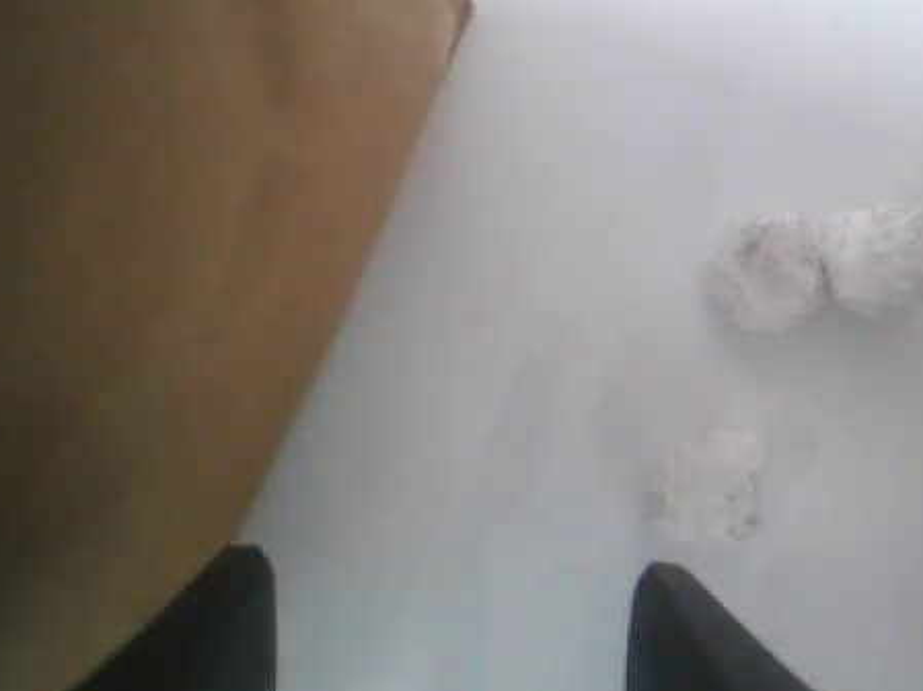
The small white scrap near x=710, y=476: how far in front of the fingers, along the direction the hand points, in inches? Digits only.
1.5
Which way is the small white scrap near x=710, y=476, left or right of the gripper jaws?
right
